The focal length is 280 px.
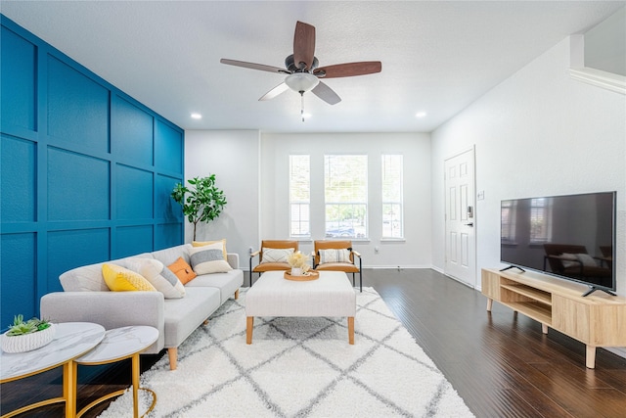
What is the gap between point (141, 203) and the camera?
4.28 m

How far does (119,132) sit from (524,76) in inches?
205

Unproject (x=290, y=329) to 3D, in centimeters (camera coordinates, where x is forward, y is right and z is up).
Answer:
(284, -23, -124)

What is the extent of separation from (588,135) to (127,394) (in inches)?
168

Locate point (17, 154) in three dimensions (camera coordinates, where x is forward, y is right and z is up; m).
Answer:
(2.48, -2.67, 0.49)

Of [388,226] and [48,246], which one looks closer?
[48,246]

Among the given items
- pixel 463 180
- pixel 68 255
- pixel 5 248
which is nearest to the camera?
pixel 5 248

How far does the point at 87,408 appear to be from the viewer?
1.65 meters

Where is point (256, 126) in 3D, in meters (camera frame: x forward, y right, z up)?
(5.38, -1.10, 1.61)

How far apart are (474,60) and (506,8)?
0.82m

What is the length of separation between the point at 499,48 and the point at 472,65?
13.1 inches

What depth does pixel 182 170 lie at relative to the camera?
5.55 metres

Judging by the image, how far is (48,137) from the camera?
9.00 ft

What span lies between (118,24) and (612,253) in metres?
4.53

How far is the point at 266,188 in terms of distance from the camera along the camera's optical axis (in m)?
5.96

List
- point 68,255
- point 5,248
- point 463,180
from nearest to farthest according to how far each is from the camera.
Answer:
point 5,248 < point 68,255 < point 463,180

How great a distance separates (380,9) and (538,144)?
2315mm

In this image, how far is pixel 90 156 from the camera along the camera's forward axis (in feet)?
10.8

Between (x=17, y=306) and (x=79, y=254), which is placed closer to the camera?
(x=17, y=306)

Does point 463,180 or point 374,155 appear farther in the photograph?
point 374,155

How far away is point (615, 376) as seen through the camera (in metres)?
2.02

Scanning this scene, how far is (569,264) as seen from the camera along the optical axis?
247cm

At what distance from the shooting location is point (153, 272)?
249 cm
